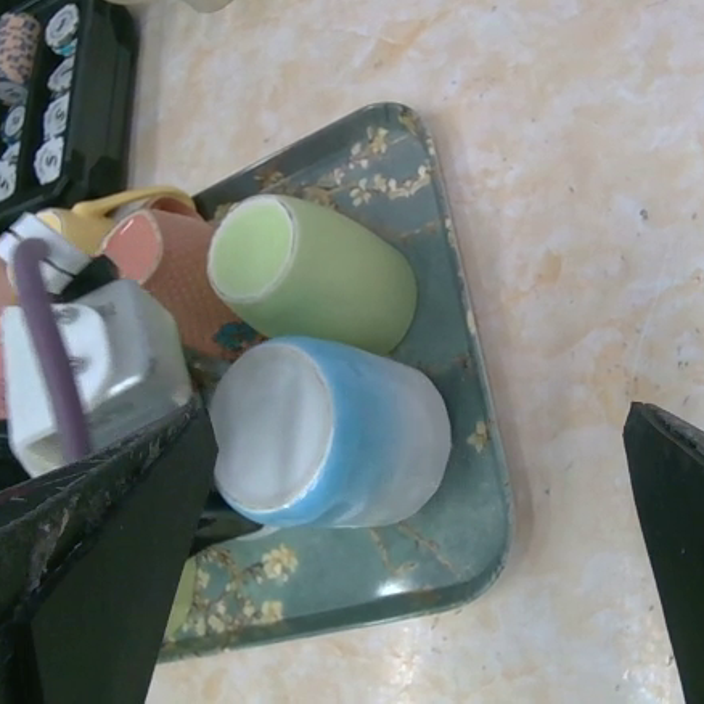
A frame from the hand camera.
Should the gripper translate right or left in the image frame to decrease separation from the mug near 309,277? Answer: left
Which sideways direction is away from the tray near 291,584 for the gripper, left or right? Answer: right
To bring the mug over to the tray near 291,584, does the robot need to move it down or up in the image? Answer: down
